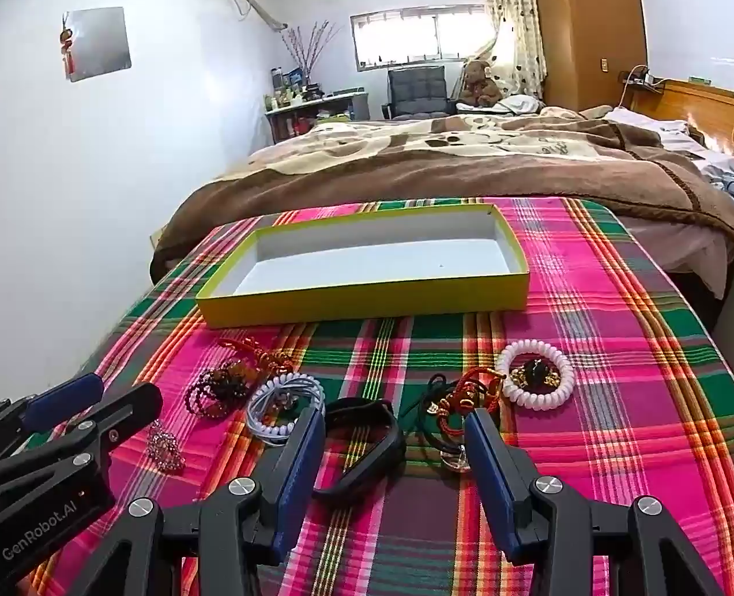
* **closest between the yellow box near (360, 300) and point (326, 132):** yellow box near (360, 300)
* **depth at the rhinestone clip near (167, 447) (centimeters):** 19.3
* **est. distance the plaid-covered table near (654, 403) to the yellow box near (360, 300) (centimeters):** 22.0
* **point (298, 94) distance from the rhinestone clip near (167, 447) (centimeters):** 300.0
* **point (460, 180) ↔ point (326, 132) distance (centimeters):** 96.2
